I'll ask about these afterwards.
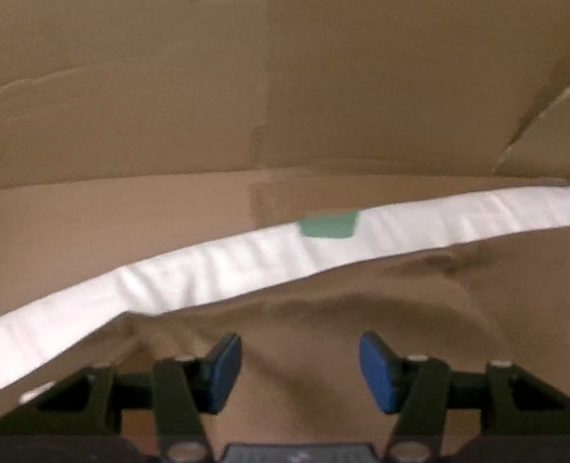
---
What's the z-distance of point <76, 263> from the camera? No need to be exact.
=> 26 cm
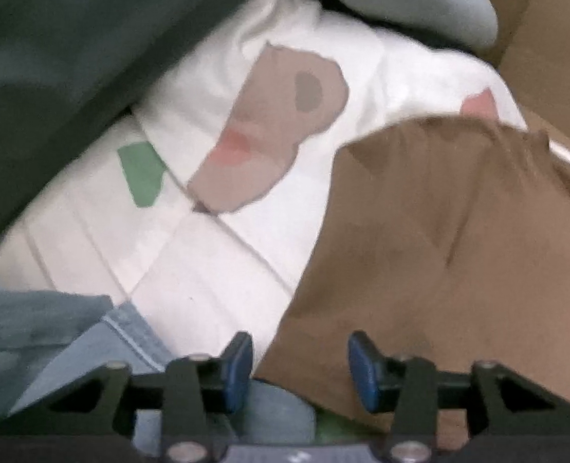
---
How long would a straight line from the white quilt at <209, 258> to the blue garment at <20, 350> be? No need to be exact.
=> 11 cm
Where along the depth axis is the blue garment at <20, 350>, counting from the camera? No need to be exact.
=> 12 cm
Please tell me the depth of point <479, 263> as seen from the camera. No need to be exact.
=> 23 cm
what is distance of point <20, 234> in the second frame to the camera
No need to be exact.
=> 20 cm
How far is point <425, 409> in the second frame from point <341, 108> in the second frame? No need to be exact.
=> 23 cm
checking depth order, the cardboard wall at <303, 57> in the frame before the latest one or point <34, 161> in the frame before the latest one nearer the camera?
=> the cardboard wall at <303, 57> in the frame before the latest one
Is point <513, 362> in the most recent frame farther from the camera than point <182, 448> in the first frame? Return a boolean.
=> true
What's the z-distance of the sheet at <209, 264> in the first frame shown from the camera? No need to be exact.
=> 23 cm
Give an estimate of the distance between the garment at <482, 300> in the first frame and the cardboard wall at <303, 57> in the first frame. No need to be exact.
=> 19 cm
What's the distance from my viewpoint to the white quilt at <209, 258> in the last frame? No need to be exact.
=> 21 cm
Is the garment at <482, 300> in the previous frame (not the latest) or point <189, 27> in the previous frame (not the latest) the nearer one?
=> point <189, 27> in the previous frame (not the latest)
